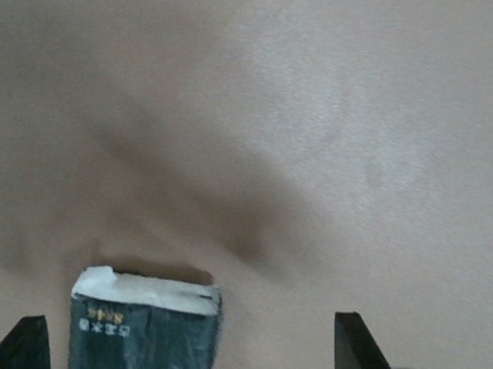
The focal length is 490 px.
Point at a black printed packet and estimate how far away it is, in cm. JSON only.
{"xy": [143, 333], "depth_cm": 15.8}
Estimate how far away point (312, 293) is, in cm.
18.8
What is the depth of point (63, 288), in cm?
18.3
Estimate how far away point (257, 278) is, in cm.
18.6
